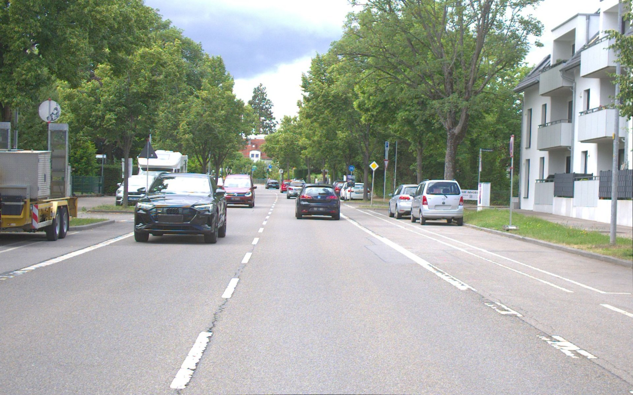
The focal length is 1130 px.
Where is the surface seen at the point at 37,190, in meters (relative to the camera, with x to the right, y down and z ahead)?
(-5.90, -0.07, 24.10)

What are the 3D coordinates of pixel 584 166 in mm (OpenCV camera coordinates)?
(12712, -1275, 53109)

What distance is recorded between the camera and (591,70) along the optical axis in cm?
5274

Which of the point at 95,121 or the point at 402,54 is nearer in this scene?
the point at 95,121

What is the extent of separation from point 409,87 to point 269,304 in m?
49.6

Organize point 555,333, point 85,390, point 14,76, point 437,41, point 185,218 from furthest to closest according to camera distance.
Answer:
1. point 437,41
2. point 14,76
3. point 185,218
4. point 555,333
5. point 85,390

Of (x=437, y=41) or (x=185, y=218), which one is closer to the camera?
(x=185, y=218)

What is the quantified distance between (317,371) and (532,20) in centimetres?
4593

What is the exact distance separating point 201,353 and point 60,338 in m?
1.55

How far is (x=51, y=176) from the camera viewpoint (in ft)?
80.1

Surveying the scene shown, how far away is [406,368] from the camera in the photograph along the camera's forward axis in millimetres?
9405

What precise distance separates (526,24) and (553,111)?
859 centimetres

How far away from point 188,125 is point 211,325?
2402 inches

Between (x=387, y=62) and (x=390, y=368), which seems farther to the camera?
(x=387, y=62)

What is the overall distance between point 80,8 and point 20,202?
33.5 feet

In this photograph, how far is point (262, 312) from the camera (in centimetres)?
1311

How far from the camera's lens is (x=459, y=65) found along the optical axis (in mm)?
54821

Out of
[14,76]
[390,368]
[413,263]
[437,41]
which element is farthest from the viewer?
[437,41]

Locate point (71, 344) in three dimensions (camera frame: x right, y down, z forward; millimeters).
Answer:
(-2229, 1372, 10348)

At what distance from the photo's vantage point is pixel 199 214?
26626 millimetres

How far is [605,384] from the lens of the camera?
8.96m

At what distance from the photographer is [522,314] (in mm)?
13577

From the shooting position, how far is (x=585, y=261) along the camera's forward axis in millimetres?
22969
